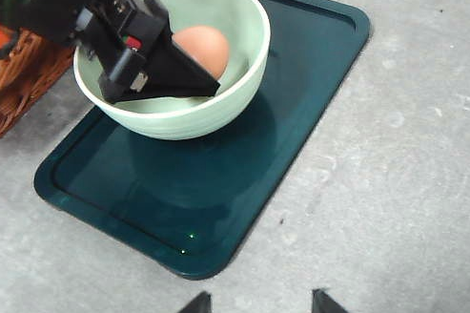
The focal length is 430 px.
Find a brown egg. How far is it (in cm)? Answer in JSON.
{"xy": [204, 42], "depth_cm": 29.7}
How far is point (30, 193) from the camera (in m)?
0.316
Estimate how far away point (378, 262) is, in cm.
26.8
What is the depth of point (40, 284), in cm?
28.1
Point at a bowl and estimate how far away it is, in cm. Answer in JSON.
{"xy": [218, 4], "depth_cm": 32.3}
